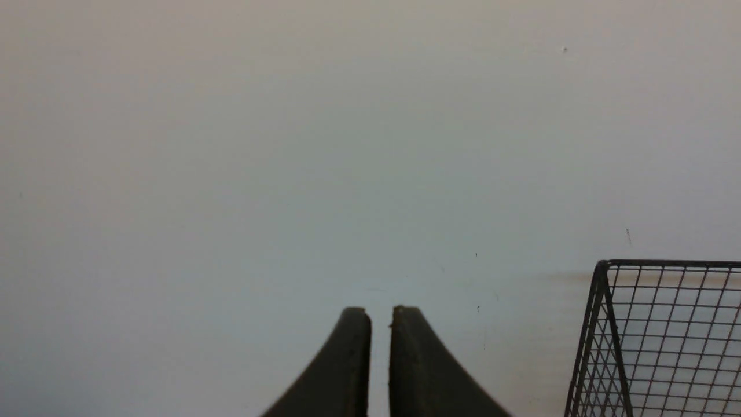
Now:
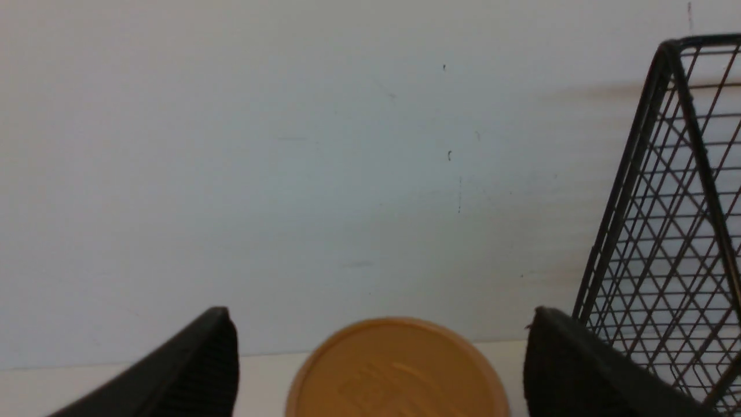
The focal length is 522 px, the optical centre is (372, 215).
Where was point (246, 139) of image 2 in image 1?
[338, 298]
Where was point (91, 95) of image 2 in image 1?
[253, 268]
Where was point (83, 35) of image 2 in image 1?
[258, 237]
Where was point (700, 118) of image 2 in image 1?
[626, 304]
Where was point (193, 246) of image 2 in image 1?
[289, 364]
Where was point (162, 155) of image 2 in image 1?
[285, 304]
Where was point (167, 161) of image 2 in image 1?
[286, 308]
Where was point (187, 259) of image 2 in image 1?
[282, 373]
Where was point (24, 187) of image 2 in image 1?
[193, 318]
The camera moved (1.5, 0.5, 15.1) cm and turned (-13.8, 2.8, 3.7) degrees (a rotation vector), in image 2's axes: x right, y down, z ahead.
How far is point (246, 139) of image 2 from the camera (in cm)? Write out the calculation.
In image 1: (338, 298)
Lens distortion: small
With the camera's turn undone = (338, 298) rotated by (13.8, -2.8, -3.7) degrees = (314, 174)
Disparity in x = 314 − 246 = 68 px
Pixels from centre = 314 − 372 = -58 px
Depth = (focal length × move right − pixels from centre × move ahead) / disparity = (522 × 1.5 − (-58) × 15.1) / 68 = (783 − (-875.8)) / 68 = 1658.8 / 68 = 24.4 cm
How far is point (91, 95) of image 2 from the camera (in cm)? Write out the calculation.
In image 1: (253, 268)
Lens distortion: small
With the camera's turn undone = (253, 268) rotated by (13.8, -2.8, -3.7) degrees = (225, 150)
Disparity in x = 225 − 91 = 134 px
Pixels from centre = 225 − 372 = -147 px
Depth = (focal length × move right − pixels from centre × move ahead) / disparity = (522 × 1.5 − (-147) × 15.1) / 134 = (783 − (-2219.7)) / 134 = 3002.7 / 134 = 22.4 cm
